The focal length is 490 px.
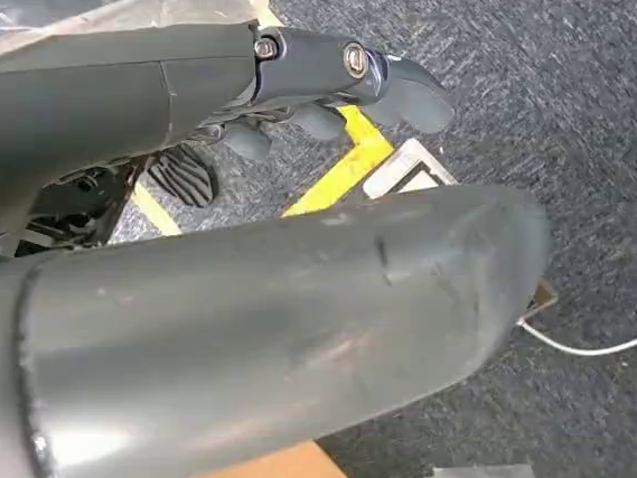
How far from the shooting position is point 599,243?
71.0cm

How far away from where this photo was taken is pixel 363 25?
2.334 feet

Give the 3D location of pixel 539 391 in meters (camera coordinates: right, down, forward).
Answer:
(0.387, 0.268, 0.853)

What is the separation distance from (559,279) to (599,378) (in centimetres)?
19.6

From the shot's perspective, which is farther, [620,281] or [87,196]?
[620,281]

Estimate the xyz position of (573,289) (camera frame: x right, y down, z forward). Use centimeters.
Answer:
(39.5, 7.8, 75.4)

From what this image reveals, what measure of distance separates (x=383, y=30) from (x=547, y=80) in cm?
23.6

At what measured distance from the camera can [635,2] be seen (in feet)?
1.90

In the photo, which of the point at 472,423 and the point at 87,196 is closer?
the point at 87,196

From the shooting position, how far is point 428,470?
3.405 feet

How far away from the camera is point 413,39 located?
0.69 metres

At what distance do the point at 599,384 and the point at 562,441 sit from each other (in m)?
0.15

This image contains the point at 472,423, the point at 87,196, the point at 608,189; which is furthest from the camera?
the point at 472,423

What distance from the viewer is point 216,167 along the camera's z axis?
926mm

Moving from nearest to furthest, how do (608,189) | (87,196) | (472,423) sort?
(87,196), (608,189), (472,423)

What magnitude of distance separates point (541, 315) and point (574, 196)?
0.21 m

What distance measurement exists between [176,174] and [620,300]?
0.79 metres

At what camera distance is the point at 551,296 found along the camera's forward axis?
76.9 centimetres

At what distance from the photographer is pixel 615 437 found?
0.83 meters

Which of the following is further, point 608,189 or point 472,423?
point 472,423

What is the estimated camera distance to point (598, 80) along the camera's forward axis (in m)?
0.63

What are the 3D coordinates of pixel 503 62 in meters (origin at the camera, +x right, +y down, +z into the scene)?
(0.250, -0.239, 0.660)

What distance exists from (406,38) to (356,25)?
78 mm
